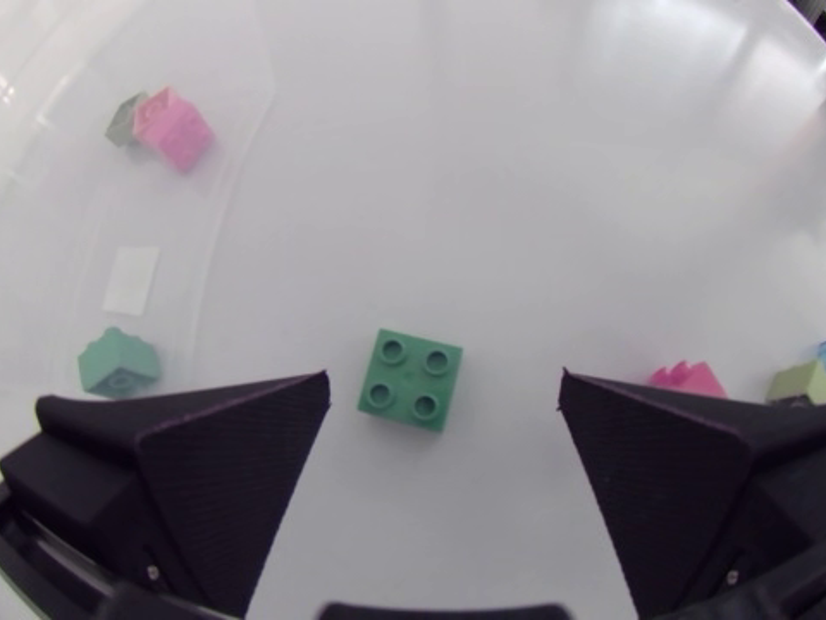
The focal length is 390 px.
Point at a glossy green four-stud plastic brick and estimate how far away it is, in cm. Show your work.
Position in the image: (417, 378)
Endpoints: (367, 369), (453, 390)
Size in pixels = √((453 − 367)² + (390 − 369)²) = 89 px
True size ≈ 3.1 cm
Depth = focal length × true size ÷ size in pixels = 390 × 3.1 ÷ 89 = 13.6 cm
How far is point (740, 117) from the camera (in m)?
0.203
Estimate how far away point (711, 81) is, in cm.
21.5
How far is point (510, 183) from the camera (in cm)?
18.2
